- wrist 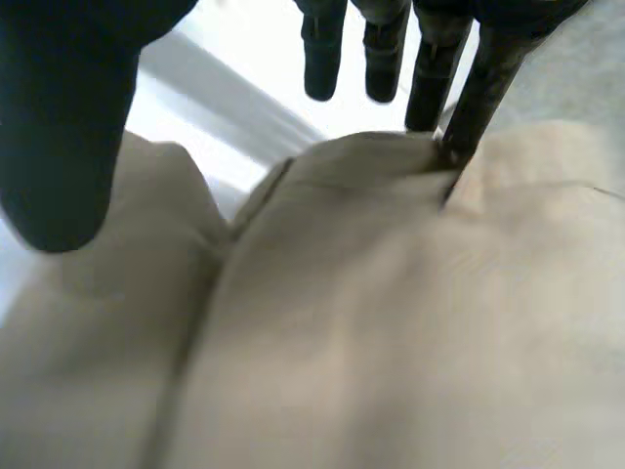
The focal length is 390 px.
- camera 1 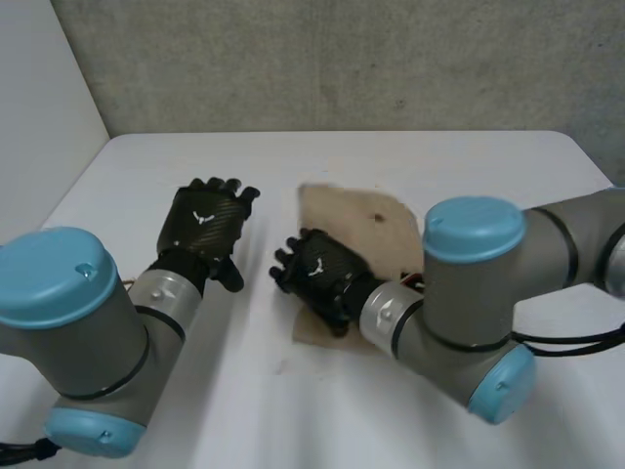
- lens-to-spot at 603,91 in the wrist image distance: 63.3 cm
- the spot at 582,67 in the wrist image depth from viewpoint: 67.3 cm
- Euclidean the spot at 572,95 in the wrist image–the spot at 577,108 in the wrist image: 2.9 cm
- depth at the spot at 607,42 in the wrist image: 65.6 cm
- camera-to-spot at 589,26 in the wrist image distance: 69.0 cm
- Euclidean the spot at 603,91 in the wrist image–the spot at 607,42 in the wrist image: 9.7 cm
